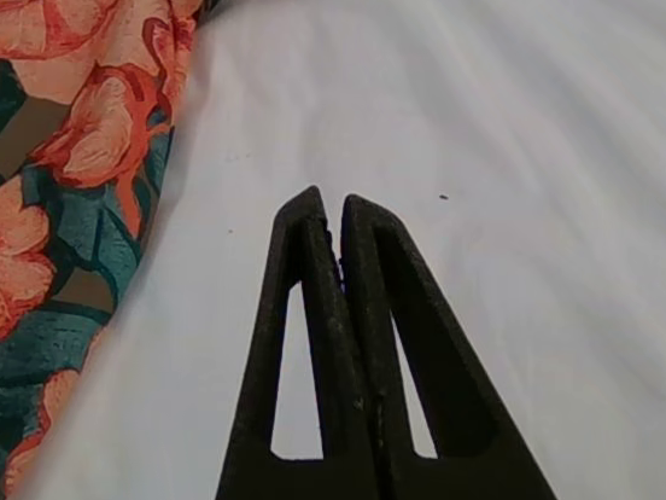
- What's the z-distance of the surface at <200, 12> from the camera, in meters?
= 0.397
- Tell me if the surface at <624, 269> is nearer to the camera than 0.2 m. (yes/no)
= No.
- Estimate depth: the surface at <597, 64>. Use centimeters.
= 38.4
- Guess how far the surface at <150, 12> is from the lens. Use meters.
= 0.356
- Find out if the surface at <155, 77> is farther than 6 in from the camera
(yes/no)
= Yes.
